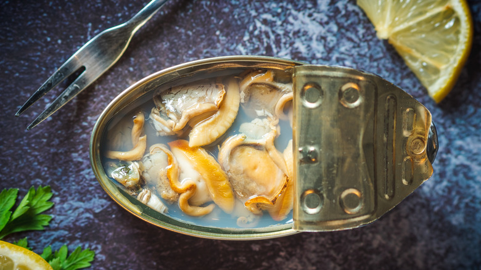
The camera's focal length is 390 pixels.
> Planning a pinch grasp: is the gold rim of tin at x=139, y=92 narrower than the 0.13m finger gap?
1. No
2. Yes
2
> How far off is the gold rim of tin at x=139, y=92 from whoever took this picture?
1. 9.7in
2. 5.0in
2
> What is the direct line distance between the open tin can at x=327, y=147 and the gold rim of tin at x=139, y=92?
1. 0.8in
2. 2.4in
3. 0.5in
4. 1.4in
2
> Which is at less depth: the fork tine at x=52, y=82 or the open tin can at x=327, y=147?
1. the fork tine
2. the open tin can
2
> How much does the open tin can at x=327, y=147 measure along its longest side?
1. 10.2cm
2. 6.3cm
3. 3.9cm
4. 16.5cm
1
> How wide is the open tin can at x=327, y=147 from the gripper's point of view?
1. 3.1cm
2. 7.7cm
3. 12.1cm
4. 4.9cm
4
